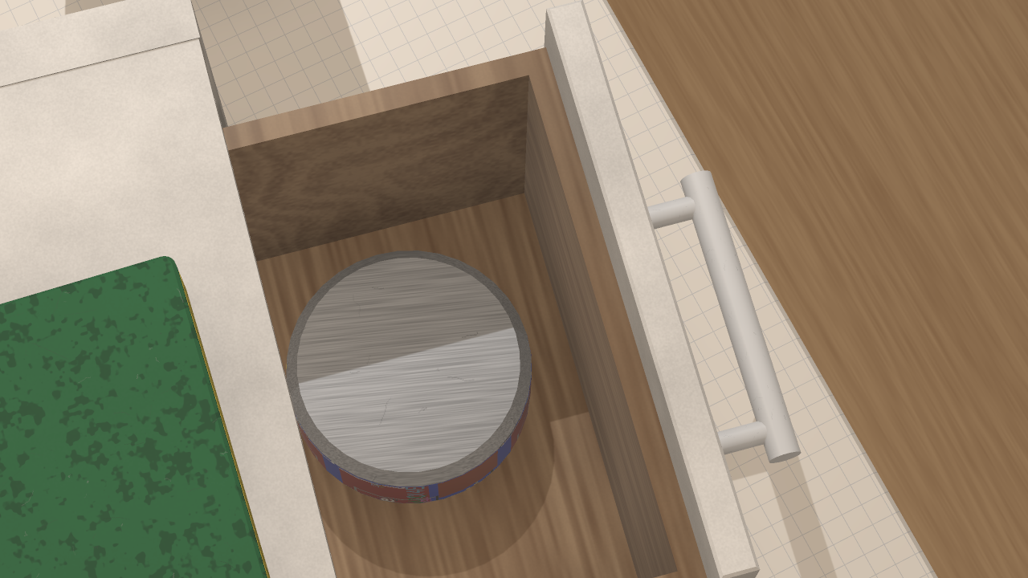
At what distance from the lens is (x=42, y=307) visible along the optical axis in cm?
64.4

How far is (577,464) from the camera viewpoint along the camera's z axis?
82.0cm

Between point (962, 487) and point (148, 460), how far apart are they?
116.5cm

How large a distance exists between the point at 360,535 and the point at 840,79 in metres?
1.073

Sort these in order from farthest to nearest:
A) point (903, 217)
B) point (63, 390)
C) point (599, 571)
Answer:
point (903, 217)
point (599, 571)
point (63, 390)

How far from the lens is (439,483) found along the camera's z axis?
78.7 centimetres

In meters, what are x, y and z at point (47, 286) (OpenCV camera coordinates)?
(-0.136, -0.001, 0.673)

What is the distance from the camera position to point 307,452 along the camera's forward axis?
2.690ft

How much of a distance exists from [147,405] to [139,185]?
0.261ft

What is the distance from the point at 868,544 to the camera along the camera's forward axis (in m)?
0.833

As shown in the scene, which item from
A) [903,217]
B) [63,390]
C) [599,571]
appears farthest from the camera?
[903,217]

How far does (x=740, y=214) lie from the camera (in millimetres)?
1772

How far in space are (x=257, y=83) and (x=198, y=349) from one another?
10.37 inches

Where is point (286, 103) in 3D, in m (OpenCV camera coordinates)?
(-0.087, -0.071, 0.883)

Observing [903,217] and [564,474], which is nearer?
[564,474]

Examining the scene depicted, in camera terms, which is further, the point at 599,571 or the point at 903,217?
the point at 903,217

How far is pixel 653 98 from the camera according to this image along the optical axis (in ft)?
2.904

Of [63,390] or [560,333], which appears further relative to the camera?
[560,333]

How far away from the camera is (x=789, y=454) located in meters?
0.749

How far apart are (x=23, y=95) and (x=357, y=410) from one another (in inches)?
6.61

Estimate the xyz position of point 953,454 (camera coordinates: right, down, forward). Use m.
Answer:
(0.327, 0.123, 1.715)

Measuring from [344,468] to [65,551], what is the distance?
6.92 inches

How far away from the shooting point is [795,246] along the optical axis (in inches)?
69.46
